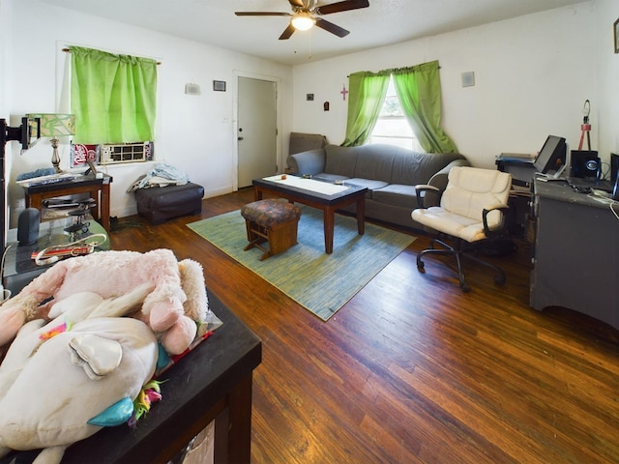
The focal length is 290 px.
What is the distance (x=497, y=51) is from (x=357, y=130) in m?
1.95

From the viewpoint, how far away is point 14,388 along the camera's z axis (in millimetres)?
386

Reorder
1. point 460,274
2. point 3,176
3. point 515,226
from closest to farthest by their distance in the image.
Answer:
1. point 3,176
2. point 460,274
3. point 515,226

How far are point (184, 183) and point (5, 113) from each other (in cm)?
194

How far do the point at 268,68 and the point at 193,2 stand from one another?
2.39 m

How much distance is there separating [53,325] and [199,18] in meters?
3.83

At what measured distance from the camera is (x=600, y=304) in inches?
65.9

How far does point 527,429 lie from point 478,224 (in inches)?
59.0

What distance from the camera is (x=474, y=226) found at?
2289mm

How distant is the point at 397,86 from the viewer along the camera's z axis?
409 cm

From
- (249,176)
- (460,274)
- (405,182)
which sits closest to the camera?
(460,274)

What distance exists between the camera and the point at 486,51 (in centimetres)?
338

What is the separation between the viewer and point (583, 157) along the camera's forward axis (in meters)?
2.25

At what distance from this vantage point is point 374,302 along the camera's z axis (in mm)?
2100

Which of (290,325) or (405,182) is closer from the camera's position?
(290,325)

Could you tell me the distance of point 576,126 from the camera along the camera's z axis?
2.96 metres

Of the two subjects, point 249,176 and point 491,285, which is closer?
point 491,285

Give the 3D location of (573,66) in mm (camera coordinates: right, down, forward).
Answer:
(2631, -1656, 2895)

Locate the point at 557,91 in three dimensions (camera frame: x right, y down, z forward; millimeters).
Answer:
(2575, -1461, 3010)

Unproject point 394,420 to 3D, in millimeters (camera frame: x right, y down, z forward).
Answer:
(367, 821, 1259)

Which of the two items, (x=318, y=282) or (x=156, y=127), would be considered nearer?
(x=318, y=282)

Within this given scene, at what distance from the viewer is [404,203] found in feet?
11.0

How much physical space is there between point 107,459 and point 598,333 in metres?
2.48
